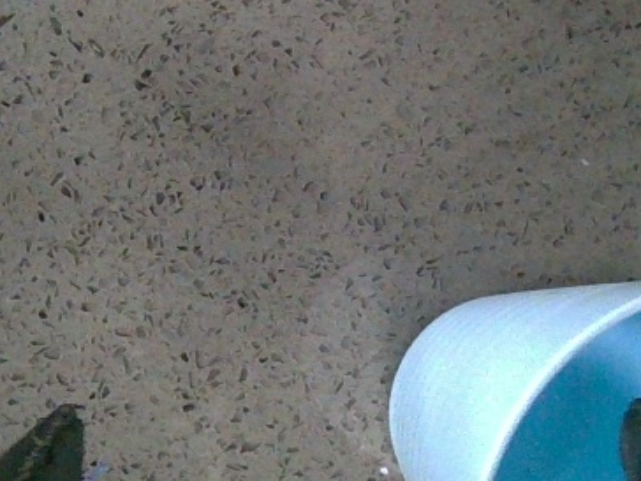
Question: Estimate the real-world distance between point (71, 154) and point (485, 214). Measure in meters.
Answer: Roughly 0.099 meters.

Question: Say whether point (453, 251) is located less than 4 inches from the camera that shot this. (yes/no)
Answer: no

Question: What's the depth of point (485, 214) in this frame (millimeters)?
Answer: 173 millimeters, roughly.

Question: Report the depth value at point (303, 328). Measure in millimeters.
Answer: Estimated at 166 millimeters.

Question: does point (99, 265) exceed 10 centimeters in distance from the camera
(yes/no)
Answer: yes

